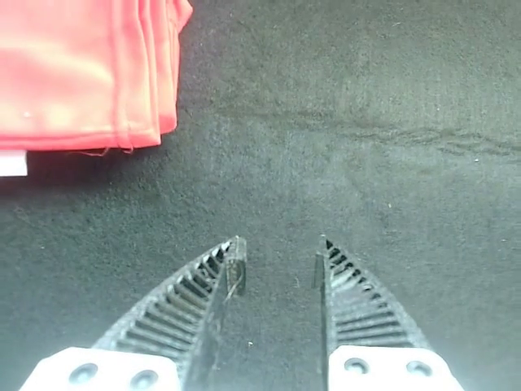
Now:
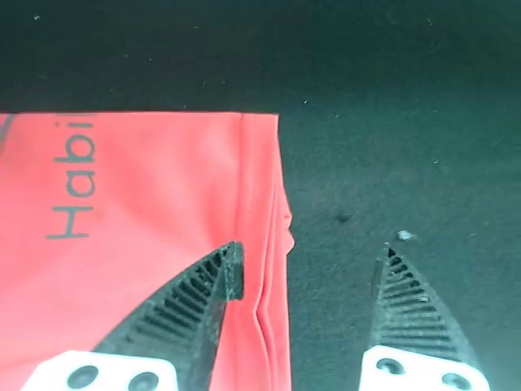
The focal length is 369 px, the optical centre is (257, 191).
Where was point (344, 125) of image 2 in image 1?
out of view
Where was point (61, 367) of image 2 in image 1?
on the gripper
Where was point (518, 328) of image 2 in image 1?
out of view
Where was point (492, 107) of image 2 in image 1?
out of view
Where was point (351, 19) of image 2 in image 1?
out of view
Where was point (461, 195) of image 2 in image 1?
out of view
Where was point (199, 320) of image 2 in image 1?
on the gripper
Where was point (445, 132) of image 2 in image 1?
out of view
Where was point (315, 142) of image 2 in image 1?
out of view
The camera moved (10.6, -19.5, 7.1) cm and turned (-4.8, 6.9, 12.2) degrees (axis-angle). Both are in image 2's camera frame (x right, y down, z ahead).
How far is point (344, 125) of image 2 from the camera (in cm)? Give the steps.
In image 1: out of view, so can't triangulate
Depth ~ 23.8 cm
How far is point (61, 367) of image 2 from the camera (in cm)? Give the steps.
In image 1: it moves with the camera, so can't triangulate
Depth ~ 7.5 cm
